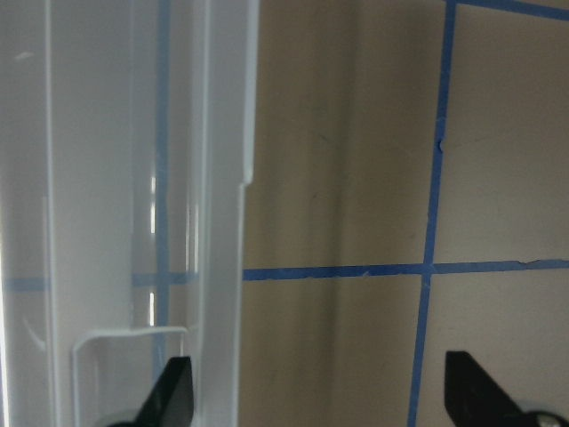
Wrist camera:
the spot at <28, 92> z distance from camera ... 28.2 cm
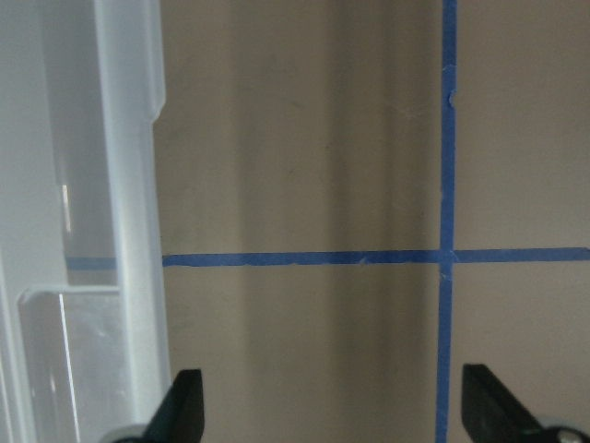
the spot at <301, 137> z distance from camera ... 31.3 cm
